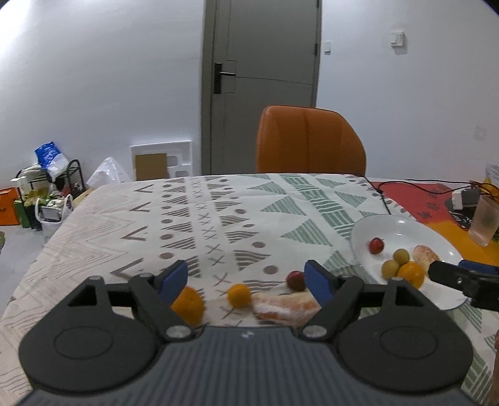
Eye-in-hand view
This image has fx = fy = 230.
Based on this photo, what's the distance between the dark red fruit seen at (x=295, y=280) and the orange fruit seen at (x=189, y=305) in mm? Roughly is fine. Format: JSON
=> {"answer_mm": 117}
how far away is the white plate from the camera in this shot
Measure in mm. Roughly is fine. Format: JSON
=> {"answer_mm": 323}
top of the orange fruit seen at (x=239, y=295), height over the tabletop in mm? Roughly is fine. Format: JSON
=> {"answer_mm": 18}
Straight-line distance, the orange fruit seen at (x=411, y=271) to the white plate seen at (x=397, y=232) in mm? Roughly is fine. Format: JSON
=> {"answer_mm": 119}
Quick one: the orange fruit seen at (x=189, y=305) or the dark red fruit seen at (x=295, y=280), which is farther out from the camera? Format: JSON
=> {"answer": "dark red fruit"}
